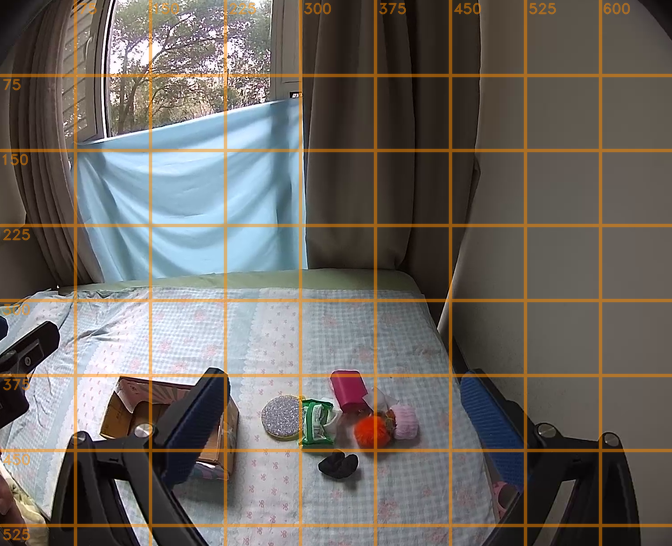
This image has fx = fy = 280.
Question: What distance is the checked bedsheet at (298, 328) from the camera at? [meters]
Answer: Maybe 0.781 m.

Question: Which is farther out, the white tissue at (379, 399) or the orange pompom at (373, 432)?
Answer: Farther: the white tissue

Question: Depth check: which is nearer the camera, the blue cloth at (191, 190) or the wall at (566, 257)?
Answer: The wall.

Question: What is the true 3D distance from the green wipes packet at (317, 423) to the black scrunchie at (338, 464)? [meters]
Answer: Roughly 0.097 m in a straight line.

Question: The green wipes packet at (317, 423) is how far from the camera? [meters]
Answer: About 0.489 m from the camera.

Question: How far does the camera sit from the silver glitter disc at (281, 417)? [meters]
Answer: 0.536 m, roughly.

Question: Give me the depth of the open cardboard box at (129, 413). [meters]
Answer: Around 0.474 m.

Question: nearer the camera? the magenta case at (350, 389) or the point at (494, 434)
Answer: Should be the point at (494, 434).

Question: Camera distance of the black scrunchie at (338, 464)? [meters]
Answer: 0.432 m, roughly.

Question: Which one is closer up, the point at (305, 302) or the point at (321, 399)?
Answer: The point at (321, 399) is in front.

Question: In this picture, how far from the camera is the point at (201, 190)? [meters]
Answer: Maybe 1.044 m.

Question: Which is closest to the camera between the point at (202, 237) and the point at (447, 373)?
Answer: Looks like the point at (447, 373).

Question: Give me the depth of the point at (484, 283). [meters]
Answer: Somewhere near 0.770 m.

